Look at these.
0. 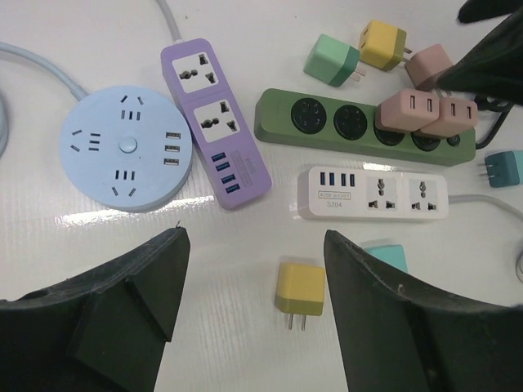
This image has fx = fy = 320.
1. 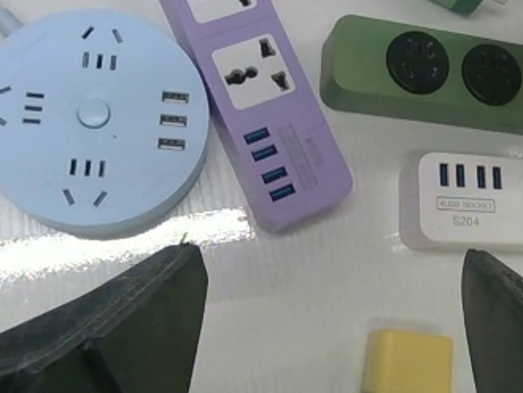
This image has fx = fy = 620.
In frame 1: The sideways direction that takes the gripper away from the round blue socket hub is right.
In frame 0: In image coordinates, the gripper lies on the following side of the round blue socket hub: right.
